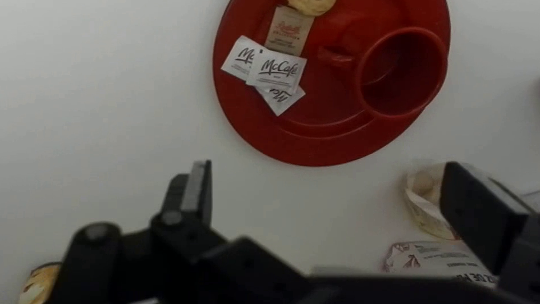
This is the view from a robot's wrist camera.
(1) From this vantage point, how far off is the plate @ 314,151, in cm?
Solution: Depth: 52.3 cm.
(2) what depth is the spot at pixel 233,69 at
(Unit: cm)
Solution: Looks like 44.5 cm.
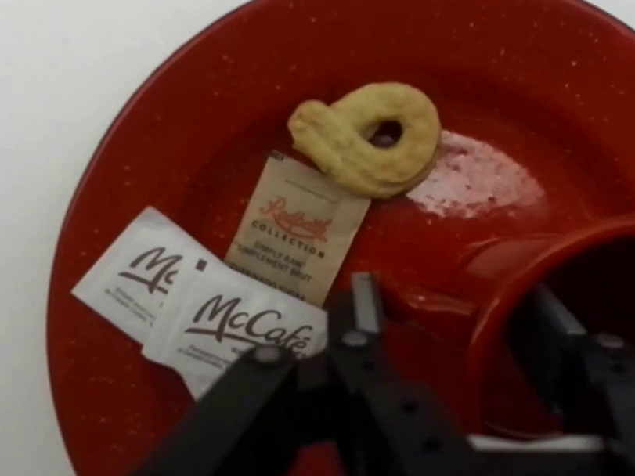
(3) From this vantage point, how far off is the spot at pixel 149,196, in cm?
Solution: Depth: 21.5 cm.
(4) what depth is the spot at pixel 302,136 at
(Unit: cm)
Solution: Looks like 21.0 cm.
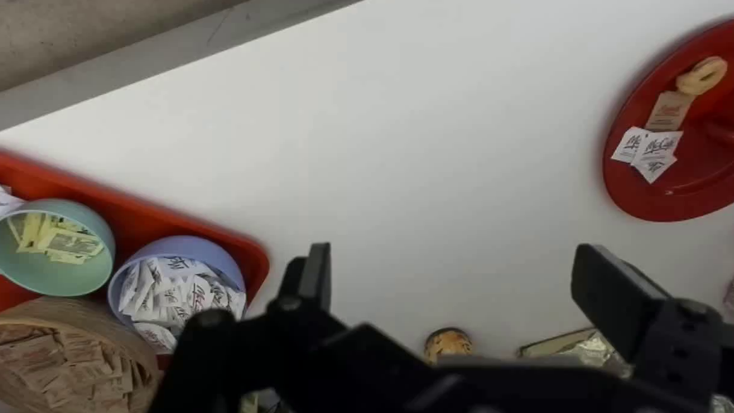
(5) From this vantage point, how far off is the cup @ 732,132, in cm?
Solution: Depth: 48.9 cm.
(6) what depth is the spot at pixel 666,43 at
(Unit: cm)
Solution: Looks like 47.7 cm.
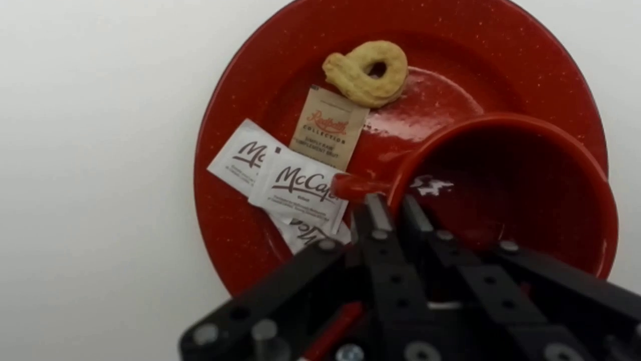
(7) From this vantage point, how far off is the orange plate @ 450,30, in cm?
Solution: Depth: 23.8 cm.
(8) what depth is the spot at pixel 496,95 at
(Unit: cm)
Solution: Looks like 24.7 cm.
